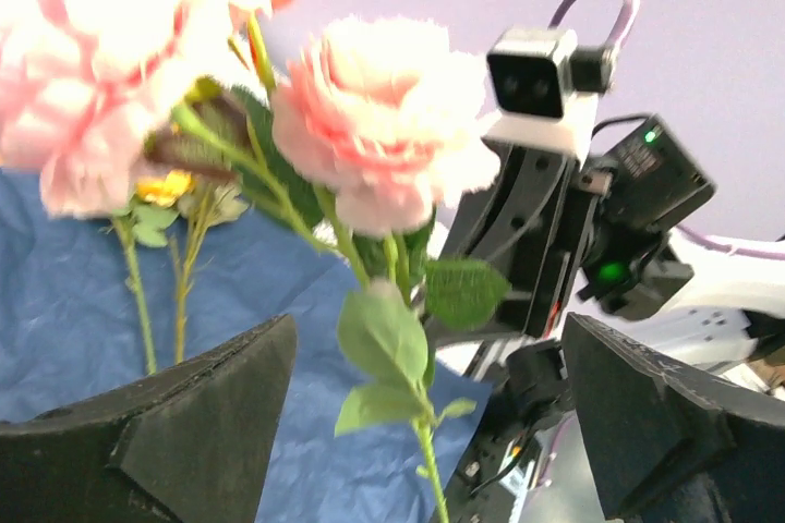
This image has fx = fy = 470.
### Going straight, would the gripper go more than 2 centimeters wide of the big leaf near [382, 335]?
Yep.

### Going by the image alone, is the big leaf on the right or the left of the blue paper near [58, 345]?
Right.

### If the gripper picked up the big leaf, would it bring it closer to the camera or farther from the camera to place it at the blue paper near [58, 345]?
Farther.

